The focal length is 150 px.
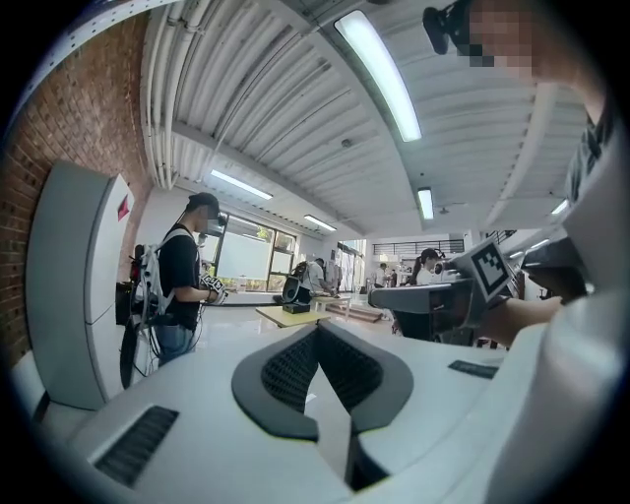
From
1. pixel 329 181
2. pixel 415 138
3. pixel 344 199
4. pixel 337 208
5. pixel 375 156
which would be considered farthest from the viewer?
pixel 337 208

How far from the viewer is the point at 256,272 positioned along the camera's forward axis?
428.5 centimetres

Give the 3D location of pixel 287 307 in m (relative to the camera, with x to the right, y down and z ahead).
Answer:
(-0.291, 0.618, 1.514)

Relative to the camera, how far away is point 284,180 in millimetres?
2589

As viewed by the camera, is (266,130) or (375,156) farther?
(375,156)

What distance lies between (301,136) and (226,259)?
348.7 centimetres

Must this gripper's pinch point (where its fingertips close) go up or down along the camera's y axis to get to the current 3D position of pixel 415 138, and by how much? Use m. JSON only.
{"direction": "up", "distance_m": 1.098}

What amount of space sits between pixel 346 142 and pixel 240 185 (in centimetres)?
179.9

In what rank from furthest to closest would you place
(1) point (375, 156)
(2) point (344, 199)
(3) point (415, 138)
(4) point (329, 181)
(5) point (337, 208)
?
(5) point (337, 208) → (2) point (344, 199) → (4) point (329, 181) → (1) point (375, 156) → (3) point (415, 138)

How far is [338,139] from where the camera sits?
5.420ft

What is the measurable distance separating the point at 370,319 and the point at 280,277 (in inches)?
120.47

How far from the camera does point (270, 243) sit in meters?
4.645

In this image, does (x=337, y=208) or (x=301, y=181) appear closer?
(x=301, y=181)

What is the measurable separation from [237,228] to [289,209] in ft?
5.260

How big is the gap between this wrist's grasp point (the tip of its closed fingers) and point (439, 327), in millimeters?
154

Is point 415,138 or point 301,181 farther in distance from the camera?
point 301,181

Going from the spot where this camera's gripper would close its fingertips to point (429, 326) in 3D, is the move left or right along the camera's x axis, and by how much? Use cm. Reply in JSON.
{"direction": "right", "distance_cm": 14.1}

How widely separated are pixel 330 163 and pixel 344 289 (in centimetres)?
464.0

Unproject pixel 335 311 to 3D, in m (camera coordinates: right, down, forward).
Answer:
(0.644, 1.997, 4.571)

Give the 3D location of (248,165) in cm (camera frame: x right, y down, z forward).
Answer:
(-105.5, -133.4, 205.8)

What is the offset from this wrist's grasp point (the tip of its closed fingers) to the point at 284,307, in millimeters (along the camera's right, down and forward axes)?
(-338, 577, 1432)

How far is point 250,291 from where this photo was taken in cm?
410.6

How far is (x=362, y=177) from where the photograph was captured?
7.695 feet

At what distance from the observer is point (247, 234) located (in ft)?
13.627

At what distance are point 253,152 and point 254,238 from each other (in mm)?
2748

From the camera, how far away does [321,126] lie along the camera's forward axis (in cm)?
148.6

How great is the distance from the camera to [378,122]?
3.640ft
